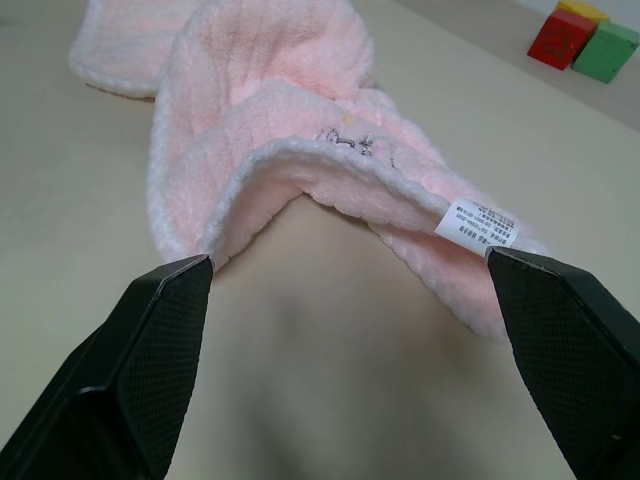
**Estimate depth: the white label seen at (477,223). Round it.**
roughly 14 centimeters

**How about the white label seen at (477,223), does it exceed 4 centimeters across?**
no

